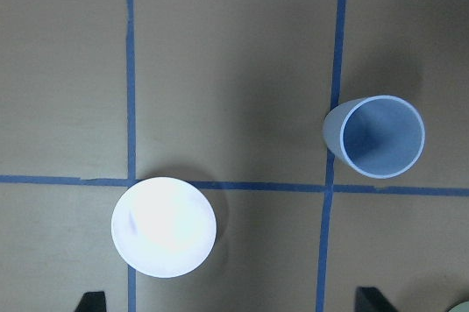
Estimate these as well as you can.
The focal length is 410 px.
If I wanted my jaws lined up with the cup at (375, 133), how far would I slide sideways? Right 195 millimetres.
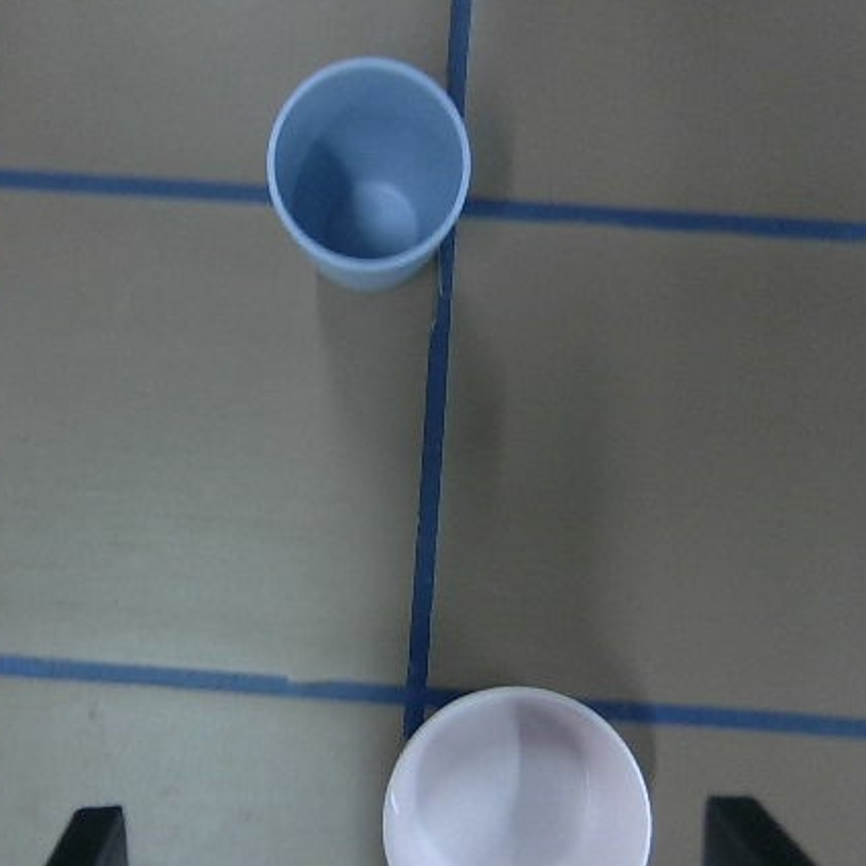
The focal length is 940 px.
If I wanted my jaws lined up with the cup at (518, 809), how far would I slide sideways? Right 77 millimetres.
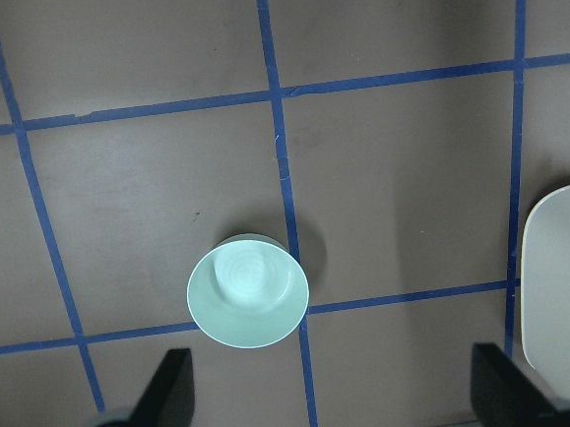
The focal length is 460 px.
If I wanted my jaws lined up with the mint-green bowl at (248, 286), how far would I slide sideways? Left 64 millimetres.
